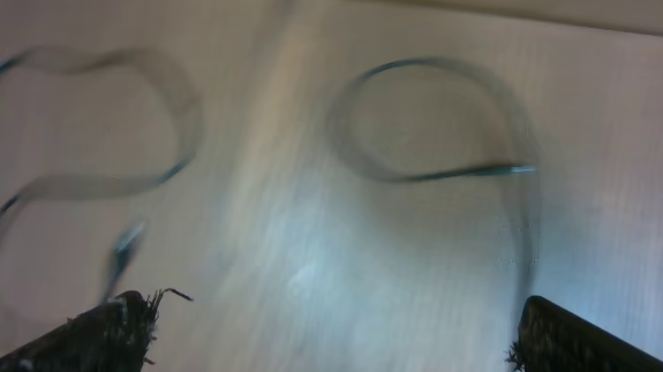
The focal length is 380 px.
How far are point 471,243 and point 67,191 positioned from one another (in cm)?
38.6

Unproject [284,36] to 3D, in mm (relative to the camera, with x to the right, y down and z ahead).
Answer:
(-44, -140, 347)

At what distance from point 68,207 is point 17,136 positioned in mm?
92

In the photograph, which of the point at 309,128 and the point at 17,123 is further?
the point at 17,123

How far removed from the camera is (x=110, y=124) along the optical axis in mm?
367

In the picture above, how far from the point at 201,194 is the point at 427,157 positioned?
0.693 ft

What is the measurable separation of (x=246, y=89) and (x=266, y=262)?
6.38 inches

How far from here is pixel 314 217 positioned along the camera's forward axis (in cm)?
34.1

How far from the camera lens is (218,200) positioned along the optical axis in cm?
35.2

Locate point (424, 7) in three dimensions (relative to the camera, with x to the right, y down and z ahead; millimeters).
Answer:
(85, -162, 332)

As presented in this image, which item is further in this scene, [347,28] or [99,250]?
[99,250]

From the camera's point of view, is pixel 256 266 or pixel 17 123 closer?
pixel 256 266

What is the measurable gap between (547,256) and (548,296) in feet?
0.11

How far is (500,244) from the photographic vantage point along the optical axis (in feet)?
1.05

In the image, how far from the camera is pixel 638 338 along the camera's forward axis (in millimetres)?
307

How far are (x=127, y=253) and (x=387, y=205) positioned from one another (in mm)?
251

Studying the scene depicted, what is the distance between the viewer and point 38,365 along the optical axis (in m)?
0.06

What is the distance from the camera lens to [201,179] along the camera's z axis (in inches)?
13.95

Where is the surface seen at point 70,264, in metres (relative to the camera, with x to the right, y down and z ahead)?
(-0.253, 0.076, 0.369)

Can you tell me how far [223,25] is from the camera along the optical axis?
355 mm

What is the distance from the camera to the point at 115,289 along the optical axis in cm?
36.2
